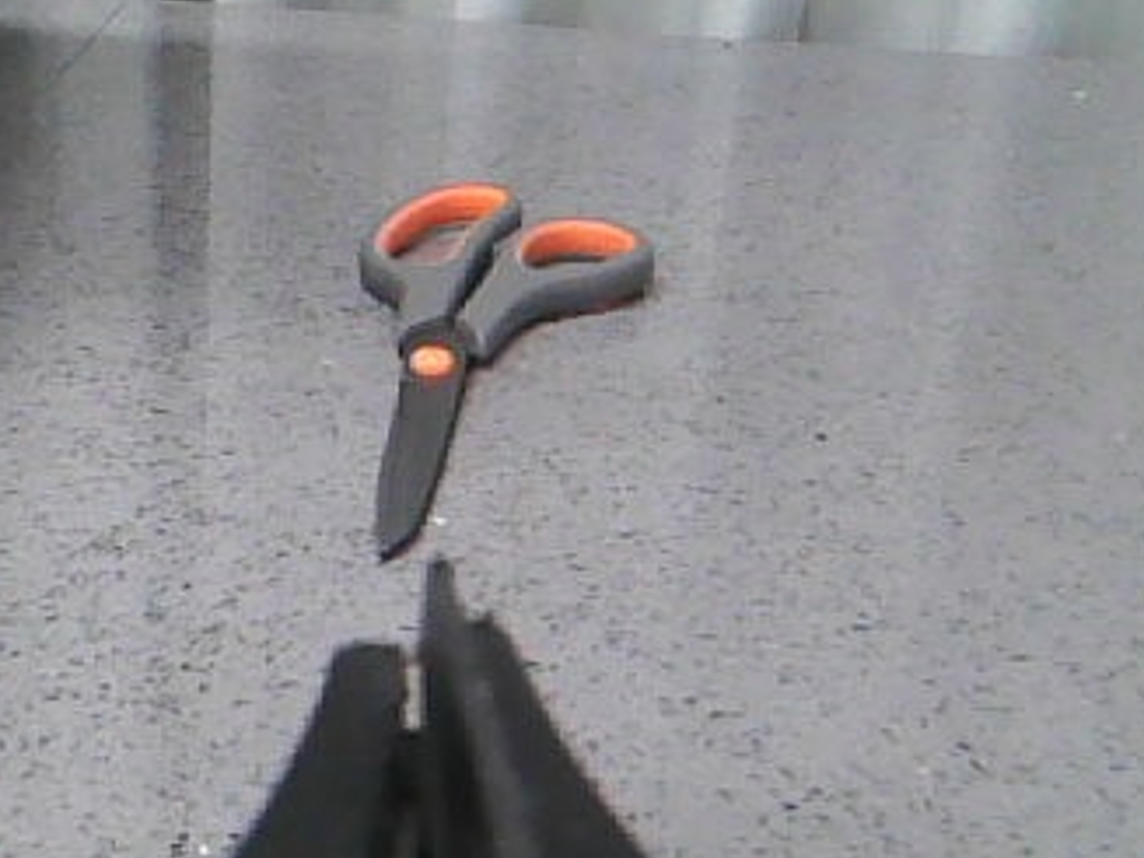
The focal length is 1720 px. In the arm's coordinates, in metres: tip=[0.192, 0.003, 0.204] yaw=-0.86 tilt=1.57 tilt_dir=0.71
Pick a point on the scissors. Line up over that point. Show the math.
Scissors: at (463, 327)
Going straight down, the gripper lands: below the image
Offset right in the image ≈ 0.012 m
Offset up in the image ≈ 0.298 m
Image right, in the arm's axes = (cos(yaw), sin(yaw)) = (cos(-0.86), sin(-0.86)) = (0.652, -0.758)
Image up, in the arm's axes = (-sin(yaw), cos(yaw)) = (0.758, 0.652)
Move = offset right * image right + offset up * image up = 0.012 * (0.652, -0.758) + 0.298 * (0.758, 0.652) = (0.234, 0.185) m
New position = tip + move = (0.192, 0.003) + (0.234, 0.185) = (0.426, 0.188) m
Distance to move = sqrt(0.234^2 + 0.185^2) = 0.298 m
Lined up to begin with (within 0.02 m)? 0.298 >= 0.02, so no
